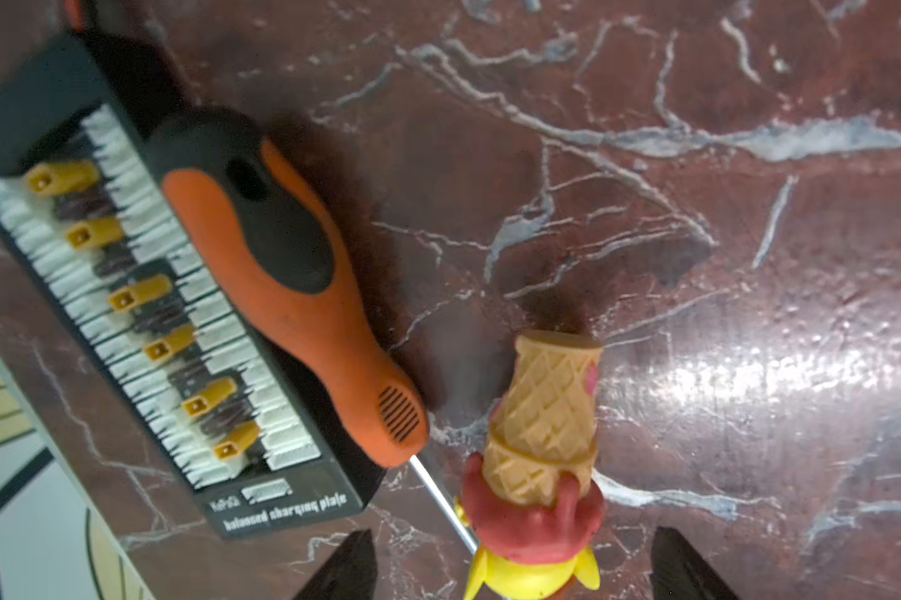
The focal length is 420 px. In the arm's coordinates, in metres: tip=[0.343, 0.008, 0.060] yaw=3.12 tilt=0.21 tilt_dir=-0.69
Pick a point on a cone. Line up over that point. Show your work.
Cone: pixel (544, 420)
Where the gripper would land: (518, 516)
Gap right in the picture ≈ 0.005 m
Gap up in the picture ≈ 0.020 m
Picture right, in the arm's axes = (cos(yaw), sin(yaw)) = (cos(3.12), sin(3.12)) = (-1.000, 0.022)
Picture up, in the arm's axes = (-sin(yaw), cos(yaw)) = (-0.022, -1.000)
Move = gap right · picture right + gap up · picture up = 0.005 · (-1.000, 0.022) + 0.020 · (-0.022, -1.000) = (-0.005, -0.020) m
New position = tip + move = (0.343, 0.008) + (-0.005, -0.020) = (0.338, -0.012) m
Distance to move = √((-0.005)² + (-0.020)²) = 0.021 m
Already lined up (within 0.02 m)? 0.021 ≥ 0.02, so no
